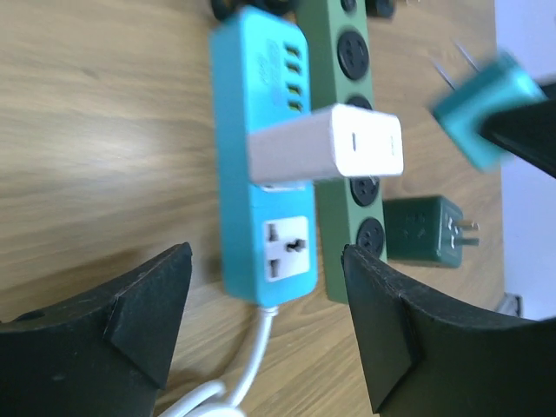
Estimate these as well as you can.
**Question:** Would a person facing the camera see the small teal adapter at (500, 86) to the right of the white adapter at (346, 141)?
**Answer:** No

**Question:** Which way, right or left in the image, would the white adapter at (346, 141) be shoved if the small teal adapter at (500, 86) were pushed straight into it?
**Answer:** Left

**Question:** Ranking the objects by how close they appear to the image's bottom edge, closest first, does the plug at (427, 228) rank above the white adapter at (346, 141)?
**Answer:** Yes

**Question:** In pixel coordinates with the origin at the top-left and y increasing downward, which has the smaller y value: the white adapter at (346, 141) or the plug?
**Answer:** The white adapter

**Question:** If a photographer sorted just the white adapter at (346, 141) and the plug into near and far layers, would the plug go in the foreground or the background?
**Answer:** The background

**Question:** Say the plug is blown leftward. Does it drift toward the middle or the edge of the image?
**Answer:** The middle

